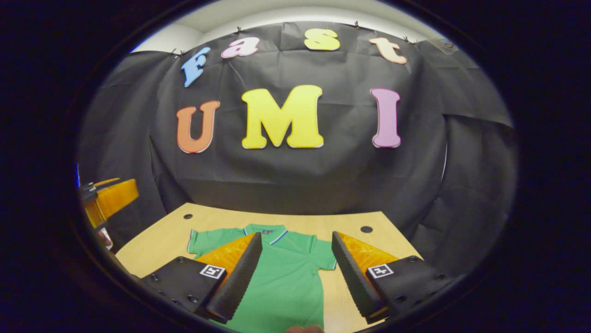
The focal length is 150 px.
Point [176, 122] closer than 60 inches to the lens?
yes
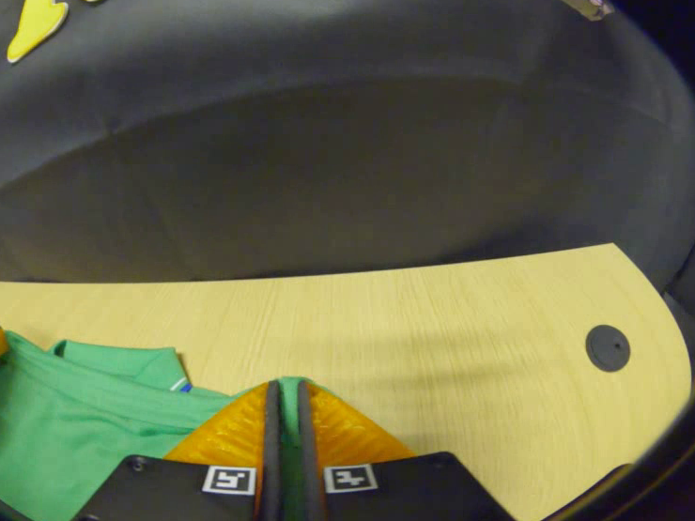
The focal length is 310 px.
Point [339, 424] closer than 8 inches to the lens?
yes
